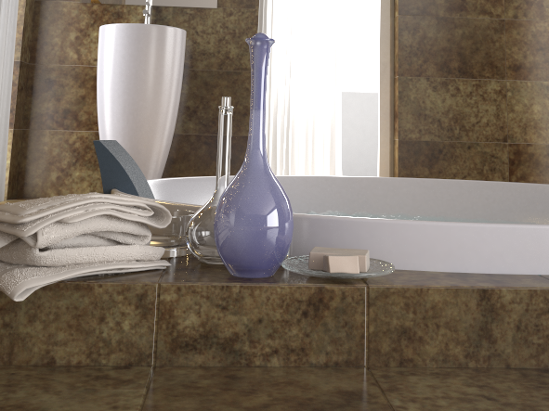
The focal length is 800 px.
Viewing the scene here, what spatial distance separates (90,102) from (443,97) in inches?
78.1

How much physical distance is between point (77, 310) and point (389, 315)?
1.62ft

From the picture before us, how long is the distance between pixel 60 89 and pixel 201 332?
133 inches

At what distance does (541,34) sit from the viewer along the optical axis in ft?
15.1

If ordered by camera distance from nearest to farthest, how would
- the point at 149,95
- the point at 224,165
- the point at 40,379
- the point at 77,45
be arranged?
the point at 40,379
the point at 224,165
the point at 149,95
the point at 77,45

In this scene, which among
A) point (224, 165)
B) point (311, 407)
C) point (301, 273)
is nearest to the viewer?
point (311, 407)

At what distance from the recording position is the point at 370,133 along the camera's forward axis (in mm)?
7174

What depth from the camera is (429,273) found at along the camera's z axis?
59.6 inches

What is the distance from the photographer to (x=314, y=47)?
4486mm

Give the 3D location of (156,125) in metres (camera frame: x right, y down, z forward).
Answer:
(-0.60, -0.40, 4.13)

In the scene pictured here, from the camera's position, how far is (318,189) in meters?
3.17

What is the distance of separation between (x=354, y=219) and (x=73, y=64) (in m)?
3.25

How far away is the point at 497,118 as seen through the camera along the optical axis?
182 inches

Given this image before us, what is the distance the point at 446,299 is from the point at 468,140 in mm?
3370

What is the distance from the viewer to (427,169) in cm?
462

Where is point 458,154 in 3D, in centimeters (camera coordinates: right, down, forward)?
(104, -28, 462)

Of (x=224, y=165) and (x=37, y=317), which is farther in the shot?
(x=224, y=165)

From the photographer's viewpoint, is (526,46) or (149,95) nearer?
(149,95)

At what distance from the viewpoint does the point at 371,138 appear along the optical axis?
7177mm

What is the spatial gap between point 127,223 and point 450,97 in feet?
11.4

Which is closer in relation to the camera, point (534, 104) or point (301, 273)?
point (301, 273)

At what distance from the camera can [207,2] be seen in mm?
4458

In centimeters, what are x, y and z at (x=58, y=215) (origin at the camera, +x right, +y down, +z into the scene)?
(-33, 1, 131)
